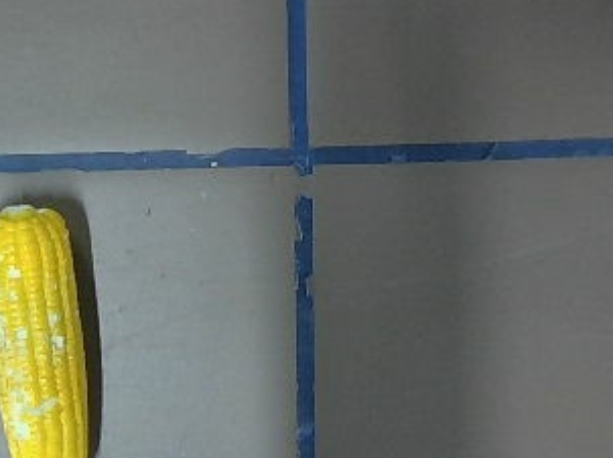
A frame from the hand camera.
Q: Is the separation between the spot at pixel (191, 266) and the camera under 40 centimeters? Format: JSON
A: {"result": false}
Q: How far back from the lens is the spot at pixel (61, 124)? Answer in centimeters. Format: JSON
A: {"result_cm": 50.1}
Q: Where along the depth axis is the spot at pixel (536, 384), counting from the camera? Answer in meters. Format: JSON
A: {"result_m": 0.550}
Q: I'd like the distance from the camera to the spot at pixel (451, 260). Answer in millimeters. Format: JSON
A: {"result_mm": 534}
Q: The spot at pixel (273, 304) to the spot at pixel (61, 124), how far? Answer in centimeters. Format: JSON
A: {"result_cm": 15.4}
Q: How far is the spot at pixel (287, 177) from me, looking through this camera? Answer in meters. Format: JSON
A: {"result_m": 0.518}
